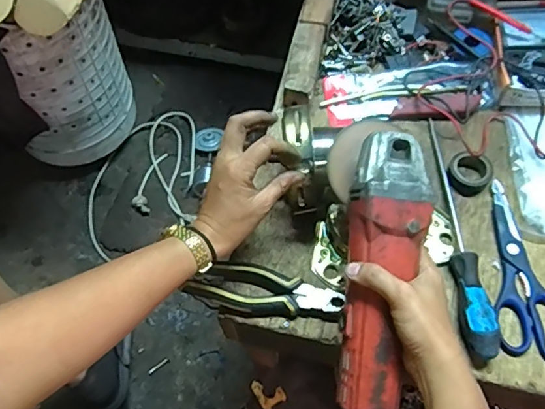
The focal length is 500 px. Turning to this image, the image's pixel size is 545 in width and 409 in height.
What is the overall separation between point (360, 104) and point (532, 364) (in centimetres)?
36.9

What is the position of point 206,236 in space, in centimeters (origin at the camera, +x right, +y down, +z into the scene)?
(-6.5, 3.2, 48.4)

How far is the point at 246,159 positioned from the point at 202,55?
707 mm

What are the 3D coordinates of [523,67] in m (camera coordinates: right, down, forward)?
(0.322, -0.176, 0.659)

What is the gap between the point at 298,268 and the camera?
1.866ft

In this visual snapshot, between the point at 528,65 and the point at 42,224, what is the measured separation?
0.860 m

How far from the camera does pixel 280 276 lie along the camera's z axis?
1.816 feet

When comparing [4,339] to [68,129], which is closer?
[4,339]

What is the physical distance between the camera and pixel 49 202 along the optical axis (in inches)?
38.29

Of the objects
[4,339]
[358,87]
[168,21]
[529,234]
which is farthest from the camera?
[168,21]

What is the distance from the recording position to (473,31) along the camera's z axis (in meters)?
0.697

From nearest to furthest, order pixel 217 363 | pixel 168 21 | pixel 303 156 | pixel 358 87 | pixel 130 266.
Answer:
pixel 130 266 < pixel 303 156 < pixel 358 87 < pixel 217 363 < pixel 168 21

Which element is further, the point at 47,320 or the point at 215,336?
the point at 215,336

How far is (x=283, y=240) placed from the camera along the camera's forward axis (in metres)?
0.587

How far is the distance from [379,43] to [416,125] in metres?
0.129

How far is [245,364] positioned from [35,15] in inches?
23.31

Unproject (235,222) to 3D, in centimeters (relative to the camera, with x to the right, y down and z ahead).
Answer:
(-3.6, 1.8, 48.5)

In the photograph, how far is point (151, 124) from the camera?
1049 millimetres

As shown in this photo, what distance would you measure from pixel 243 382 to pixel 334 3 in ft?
1.980

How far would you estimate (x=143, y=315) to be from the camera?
44.0 cm

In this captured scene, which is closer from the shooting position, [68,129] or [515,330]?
[515,330]

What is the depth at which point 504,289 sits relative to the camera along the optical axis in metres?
0.546

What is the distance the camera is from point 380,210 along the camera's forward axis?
434 mm
